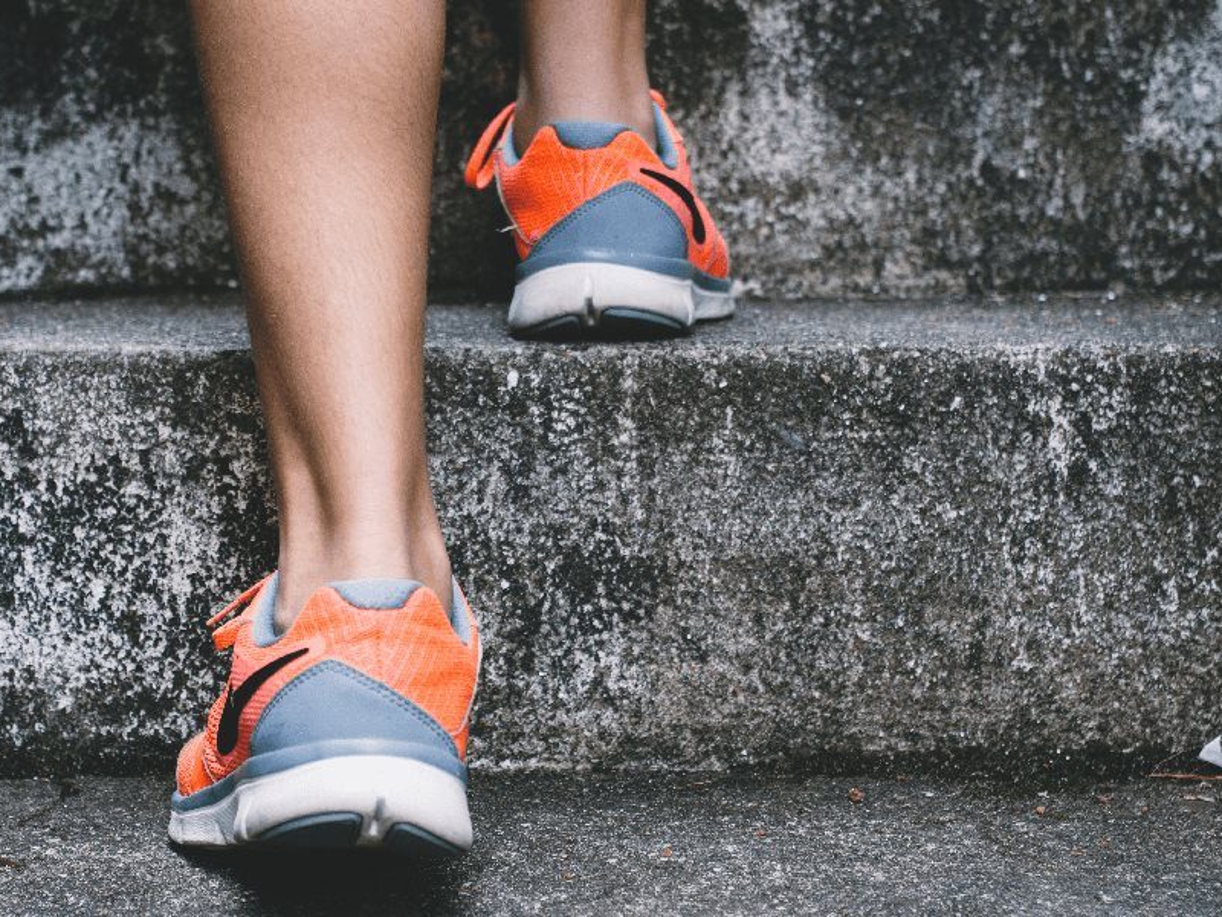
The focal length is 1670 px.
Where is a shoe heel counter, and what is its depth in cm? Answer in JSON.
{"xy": [350, 716], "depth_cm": 55.6}
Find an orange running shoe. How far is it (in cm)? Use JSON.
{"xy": [336, 726], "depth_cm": 55.3}
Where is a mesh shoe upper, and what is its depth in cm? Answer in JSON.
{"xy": [333, 639], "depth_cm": 57.2}
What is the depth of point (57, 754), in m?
0.716
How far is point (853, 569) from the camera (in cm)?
70.0
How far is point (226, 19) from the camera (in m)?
0.605
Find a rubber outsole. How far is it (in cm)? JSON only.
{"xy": [333, 806], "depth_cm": 53.8}
